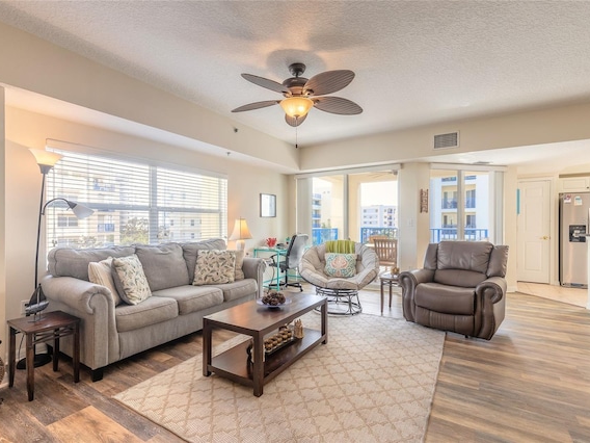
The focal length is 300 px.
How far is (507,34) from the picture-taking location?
2357 mm

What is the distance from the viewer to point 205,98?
11.5 feet

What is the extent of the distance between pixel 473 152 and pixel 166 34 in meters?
4.13

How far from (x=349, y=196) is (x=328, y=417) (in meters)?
4.56

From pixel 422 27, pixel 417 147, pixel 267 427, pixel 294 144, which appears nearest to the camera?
pixel 267 427

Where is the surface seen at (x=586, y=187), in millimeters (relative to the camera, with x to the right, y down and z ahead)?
(5270, -611, 5691)

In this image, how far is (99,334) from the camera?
228cm

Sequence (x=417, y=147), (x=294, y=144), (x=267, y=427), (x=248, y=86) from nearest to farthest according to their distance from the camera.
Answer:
(x=267, y=427), (x=248, y=86), (x=417, y=147), (x=294, y=144)

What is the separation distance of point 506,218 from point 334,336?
4127 mm

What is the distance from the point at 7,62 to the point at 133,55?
875mm

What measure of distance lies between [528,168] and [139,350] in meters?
6.64

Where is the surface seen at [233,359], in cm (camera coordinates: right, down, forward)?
(-51, 113, 249)

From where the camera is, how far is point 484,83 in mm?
3197

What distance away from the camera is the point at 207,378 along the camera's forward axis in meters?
2.36

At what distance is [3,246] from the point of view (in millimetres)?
2281

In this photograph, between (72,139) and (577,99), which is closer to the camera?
(72,139)

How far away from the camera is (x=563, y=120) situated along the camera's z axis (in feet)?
12.7

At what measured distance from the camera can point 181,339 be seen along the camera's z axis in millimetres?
3170

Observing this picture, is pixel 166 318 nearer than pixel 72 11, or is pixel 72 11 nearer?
pixel 72 11

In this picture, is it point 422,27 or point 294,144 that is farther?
point 294,144

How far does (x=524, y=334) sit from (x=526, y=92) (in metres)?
2.63

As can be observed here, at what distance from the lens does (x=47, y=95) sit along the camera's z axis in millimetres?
2419

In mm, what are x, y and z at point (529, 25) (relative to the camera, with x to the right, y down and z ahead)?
(1680, -1407, 2244)
